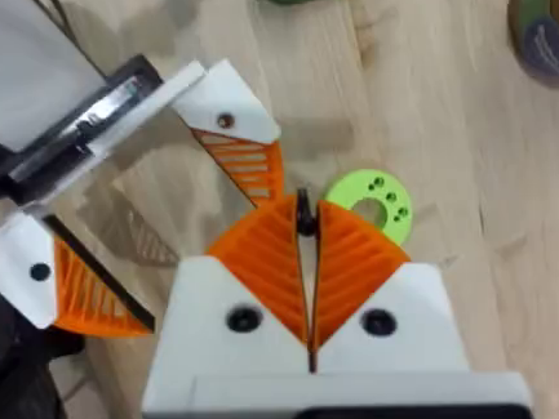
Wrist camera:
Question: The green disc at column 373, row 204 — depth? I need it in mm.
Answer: 460

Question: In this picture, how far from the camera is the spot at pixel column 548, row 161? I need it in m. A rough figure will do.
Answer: 0.47

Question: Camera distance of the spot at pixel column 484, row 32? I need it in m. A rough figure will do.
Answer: 0.44

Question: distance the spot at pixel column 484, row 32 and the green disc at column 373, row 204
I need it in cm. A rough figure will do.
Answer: 20

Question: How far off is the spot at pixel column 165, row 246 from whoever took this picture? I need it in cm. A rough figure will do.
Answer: 45

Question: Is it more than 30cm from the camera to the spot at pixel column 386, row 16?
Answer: Yes.

